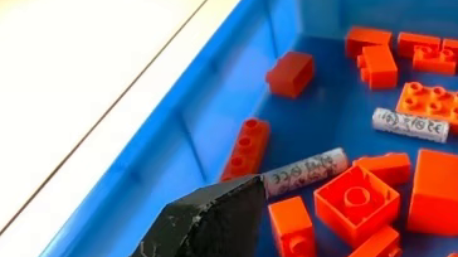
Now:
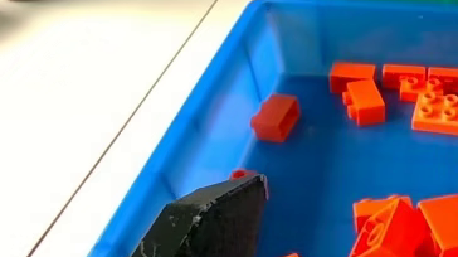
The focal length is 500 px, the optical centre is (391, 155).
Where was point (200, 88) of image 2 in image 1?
[220, 35]
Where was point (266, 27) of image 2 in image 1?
out of view
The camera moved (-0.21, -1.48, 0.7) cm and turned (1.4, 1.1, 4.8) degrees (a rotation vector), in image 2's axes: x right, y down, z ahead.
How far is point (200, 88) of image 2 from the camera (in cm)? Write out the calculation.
Same point in image 1: (220, 35)
Lens distortion: small
Corrected for the turn = (220, 35) rotated by (-1.4, -1.1, -4.8) degrees = (201, 62)
Disparity in y = 62 - 88 = -26 px
Pixels from centre = 62 - 155 = -93 px
Depth = (focal length * move down - pixels from centre * move ahead) / disparity = (500 * (-1.48) - (-93) * 0.7) / (-26) = (-740 - (-65.1)) / (-26) = -674.9 / (-26) = 26.0 cm
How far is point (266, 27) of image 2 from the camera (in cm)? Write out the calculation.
Same point in image 1: out of view, so can't triangulate
Depth: about 33.2 cm
